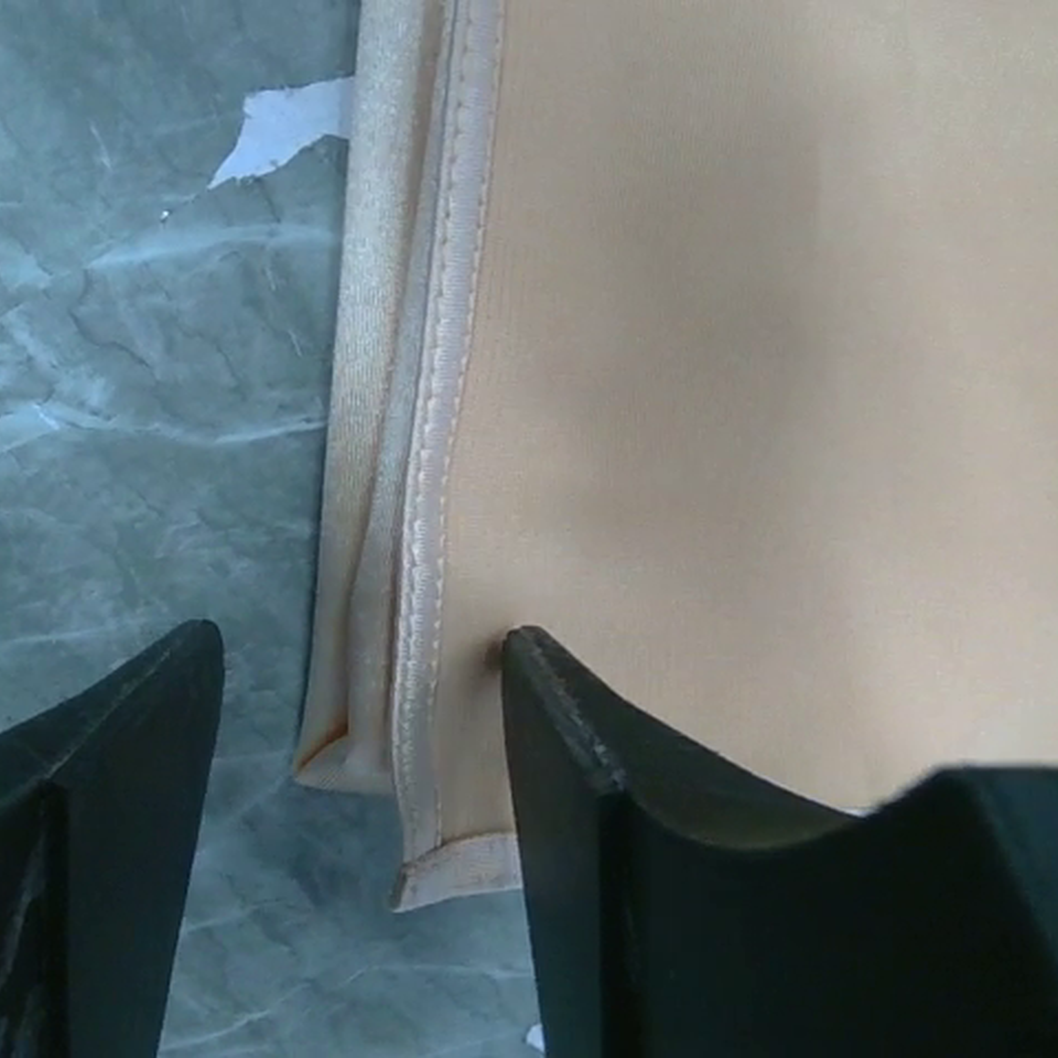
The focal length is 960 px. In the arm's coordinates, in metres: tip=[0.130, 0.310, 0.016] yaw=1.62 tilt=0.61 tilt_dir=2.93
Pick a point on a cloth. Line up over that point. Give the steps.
Cloth: at (858, 439)
Spot straight below the gripper: (360, 640)
Gap right in the picture ≈ 0.086 m
Gap up in the picture ≈ 0.028 m
Picture right, in the arm's axes = (cos(yaw), sin(yaw)) = (cos(1.62), sin(1.62)) = (-0.049, 0.999)
Picture up, in the arm's axes = (-sin(yaw), cos(yaw)) = (-0.999, -0.049)
Move = gap right * picture right + gap up * picture up = 0.086 * (-0.049, 0.999) + 0.028 * (-0.999, -0.049) = (-0.032, 0.085) m
Target = tip + move = (0.130, 0.310) + (-0.032, 0.085) = (0.098, 0.395) m
Distance to move = sqrt((-0.032)^2 + 0.085^2) = 0.091 m
Lined up already (within 0.02 m)? 0.091 >= 0.02, so no
